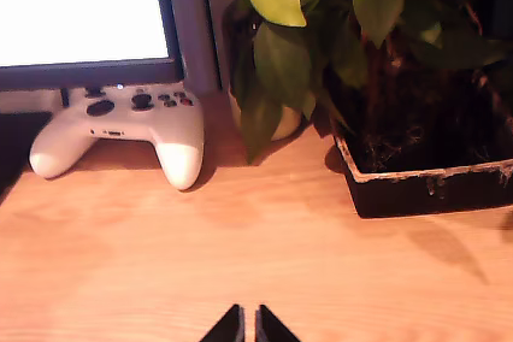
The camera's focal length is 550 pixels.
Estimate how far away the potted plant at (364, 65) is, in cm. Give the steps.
True size ≈ 18.6 cm
Opposite edges: (235, 65), (485, 65)
Apparent size = 485 - 235 = 250 px
Depth = focal length × true size / apparent size = 550 × 18.6 / 250 = 40.9 cm
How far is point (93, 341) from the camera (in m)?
0.35
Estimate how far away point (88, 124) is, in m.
0.48
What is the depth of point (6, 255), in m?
0.42
